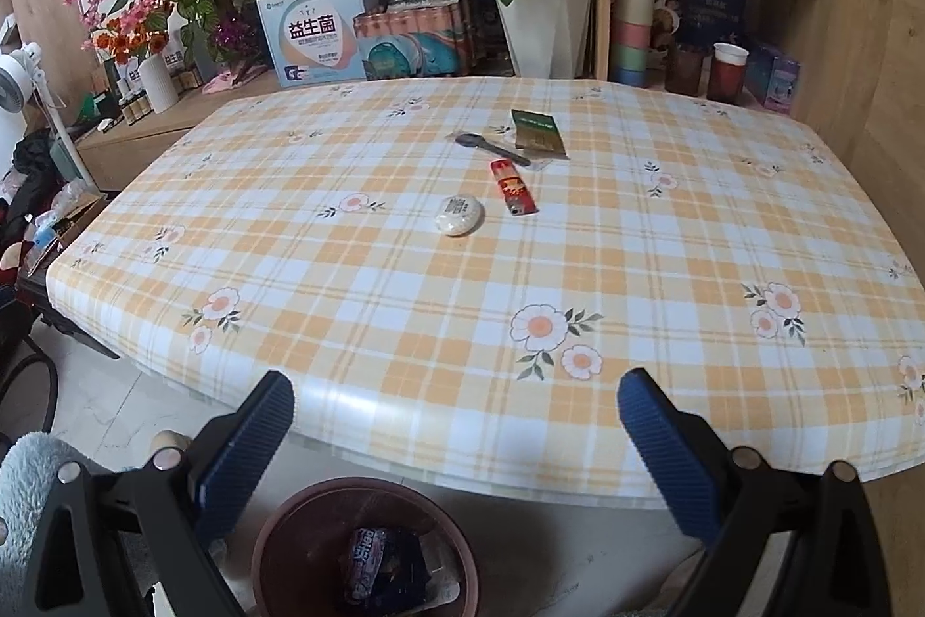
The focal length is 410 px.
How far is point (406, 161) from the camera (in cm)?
44.4
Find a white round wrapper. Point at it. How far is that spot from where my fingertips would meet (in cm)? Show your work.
Where the fingertips would meet: pixel (460, 373), depth ≈ 12.9 cm
White round wrapper: pixel (459, 215), depth ≈ 34.3 cm
Ahead = object depth - fingertip depth = 34.3 - 12.9 = 21.4 cm
Right of the fingertips ≈ 0.1 cm
Down from the fingertips ≈ -7.6 cm
Total distance = √(ahead² + right² + down²) = √(21.4² + 0.1² + (-7.6)²) = 22.7 cm
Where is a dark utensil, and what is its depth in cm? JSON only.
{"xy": [492, 148], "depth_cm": 44.3}
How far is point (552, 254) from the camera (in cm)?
32.0
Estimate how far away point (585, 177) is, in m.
0.391
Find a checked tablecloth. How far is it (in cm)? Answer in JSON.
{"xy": [622, 261], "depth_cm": 30.6}
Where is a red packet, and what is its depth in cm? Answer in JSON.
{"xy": [514, 187], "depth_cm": 37.3}
